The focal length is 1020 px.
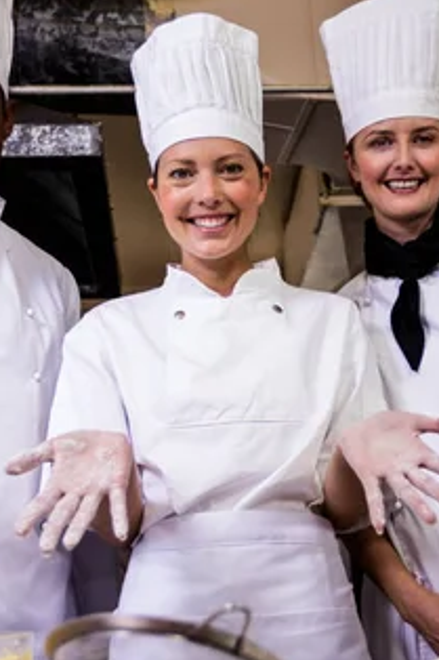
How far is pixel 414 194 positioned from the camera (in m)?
1.77

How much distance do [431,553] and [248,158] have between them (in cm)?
70

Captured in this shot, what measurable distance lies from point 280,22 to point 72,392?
7.52 ft

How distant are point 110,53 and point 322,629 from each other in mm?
2277

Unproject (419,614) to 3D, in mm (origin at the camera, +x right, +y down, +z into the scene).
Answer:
(298, 425, 1502)

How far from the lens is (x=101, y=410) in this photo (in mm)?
1531

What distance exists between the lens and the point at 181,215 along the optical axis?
1.62 m

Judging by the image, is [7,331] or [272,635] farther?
[7,331]

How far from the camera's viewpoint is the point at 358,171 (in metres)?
1.86

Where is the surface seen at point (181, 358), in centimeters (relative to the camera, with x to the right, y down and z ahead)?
(-6, 4, 158)

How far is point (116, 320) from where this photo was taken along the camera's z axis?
65.5 inches

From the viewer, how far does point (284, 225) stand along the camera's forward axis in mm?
5801

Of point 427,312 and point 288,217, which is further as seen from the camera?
point 288,217

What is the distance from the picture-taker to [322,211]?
13.9 feet

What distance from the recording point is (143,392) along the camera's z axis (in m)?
1.57

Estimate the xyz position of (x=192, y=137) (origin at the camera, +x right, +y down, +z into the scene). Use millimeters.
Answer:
(-44, -312, 1656)

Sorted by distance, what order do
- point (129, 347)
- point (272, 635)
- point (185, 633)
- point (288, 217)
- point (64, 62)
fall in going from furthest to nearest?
point (288, 217), point (64, 62), point (129, 347), point (272, 635), point (185, 633)

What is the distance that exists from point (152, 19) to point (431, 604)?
95.5 inches

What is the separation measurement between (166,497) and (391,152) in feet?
2.46

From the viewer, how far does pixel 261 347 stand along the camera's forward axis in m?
1.59

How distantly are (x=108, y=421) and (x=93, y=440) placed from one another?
0.27 metres

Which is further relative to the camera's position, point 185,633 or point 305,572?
point 305,572

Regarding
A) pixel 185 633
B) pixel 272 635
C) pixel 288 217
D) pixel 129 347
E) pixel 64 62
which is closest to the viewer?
pixel 185 633
